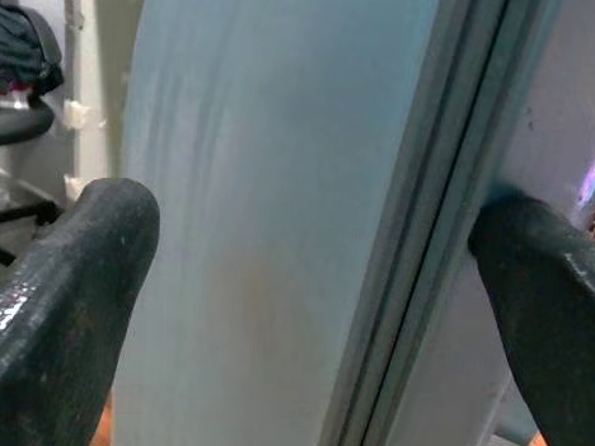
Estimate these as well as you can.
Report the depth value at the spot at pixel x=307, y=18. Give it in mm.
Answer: Close to 107 mm.
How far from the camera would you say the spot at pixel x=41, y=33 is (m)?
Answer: Depth: 1.200 m.
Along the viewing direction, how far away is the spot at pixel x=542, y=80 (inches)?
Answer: Its depth is about 3.4 in.
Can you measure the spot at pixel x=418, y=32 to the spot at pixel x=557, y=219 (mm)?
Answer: The distance is about 39 mm.
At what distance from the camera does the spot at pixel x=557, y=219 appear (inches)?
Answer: Estimated at 3.3 in.
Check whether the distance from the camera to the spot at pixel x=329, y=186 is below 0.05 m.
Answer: no
